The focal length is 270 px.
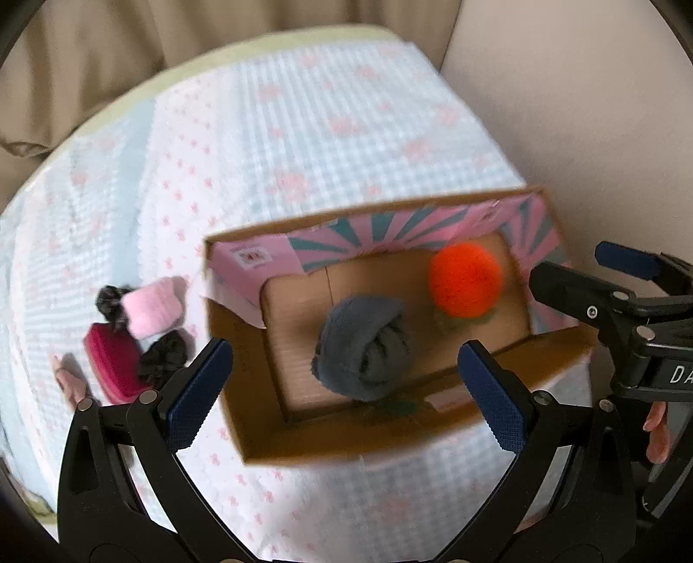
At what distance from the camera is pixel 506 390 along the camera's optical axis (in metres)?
0.070

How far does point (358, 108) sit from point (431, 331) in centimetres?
30.9

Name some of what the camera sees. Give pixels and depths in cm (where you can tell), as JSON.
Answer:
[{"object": "grey sock roll", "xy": [366, 346], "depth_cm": 19.8}, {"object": "magenta pouch", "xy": [113, 359]}, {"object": "checked bedspread", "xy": [302, 129], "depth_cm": 32.2}]

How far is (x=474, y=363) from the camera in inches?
3.69

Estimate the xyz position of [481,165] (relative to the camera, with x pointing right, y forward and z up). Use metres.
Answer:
(0.182, 0.311, 0.139)

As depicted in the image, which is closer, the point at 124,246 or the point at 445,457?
the point at 445,457

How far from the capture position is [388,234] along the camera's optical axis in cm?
23.0

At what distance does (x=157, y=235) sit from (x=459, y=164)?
40.3 cm

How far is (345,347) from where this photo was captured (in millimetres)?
202

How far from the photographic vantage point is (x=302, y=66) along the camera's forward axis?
0.364m

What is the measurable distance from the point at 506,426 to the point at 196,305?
29.1 cm

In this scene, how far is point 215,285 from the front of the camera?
17.8 centimetres

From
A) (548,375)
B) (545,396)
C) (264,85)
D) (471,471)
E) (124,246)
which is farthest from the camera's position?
(264,85)

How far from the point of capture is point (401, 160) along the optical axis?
309 mm

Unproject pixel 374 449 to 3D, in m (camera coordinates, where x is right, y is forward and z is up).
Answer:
(0.017, 0.141, -0.115)

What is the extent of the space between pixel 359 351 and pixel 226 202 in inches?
9.12

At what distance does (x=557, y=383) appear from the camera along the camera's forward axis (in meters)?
0.237

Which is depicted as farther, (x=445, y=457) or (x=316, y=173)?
(x=316, y=173)
